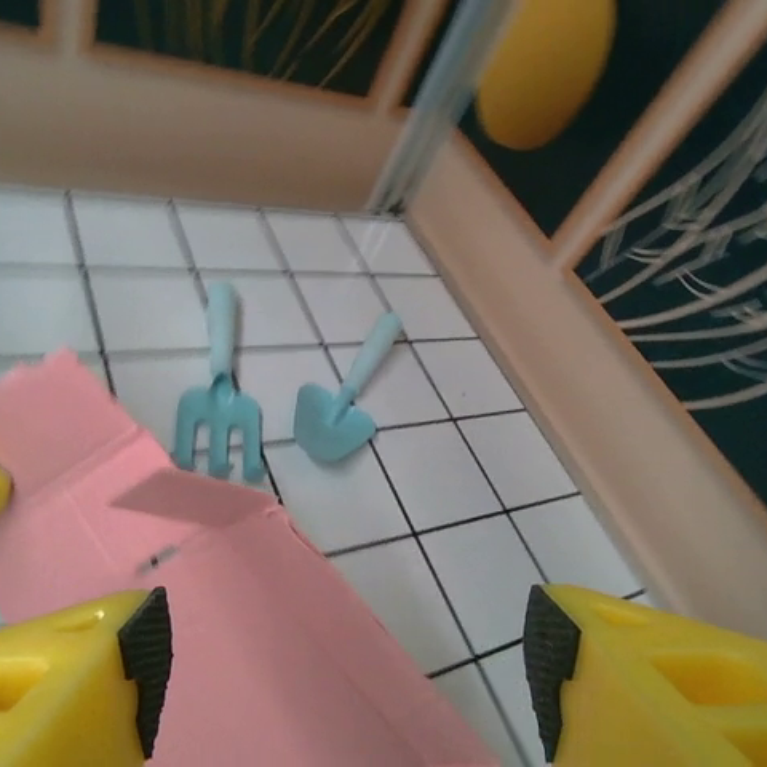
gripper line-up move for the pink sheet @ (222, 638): 4.4 cm left, then 11.6 cm down
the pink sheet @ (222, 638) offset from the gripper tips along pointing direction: 10.2 cm
